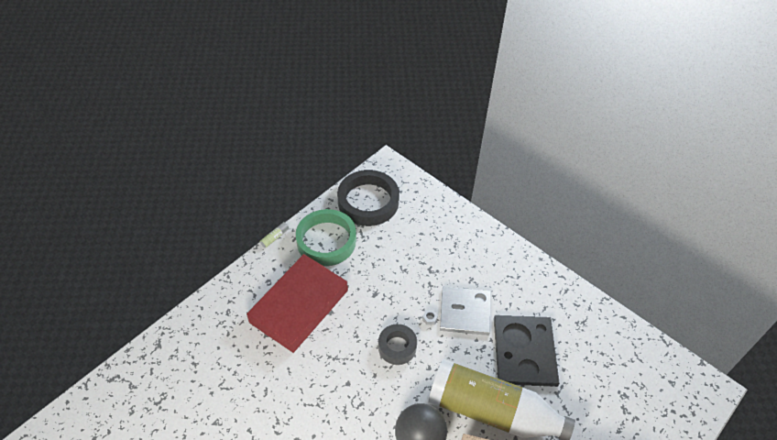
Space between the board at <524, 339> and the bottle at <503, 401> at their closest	1.6 cm
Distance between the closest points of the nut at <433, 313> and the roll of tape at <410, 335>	2.9 cm
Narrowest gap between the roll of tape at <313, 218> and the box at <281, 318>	0.7 cm
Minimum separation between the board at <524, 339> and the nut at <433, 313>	8.2 cm
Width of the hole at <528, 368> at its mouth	2.9 cm
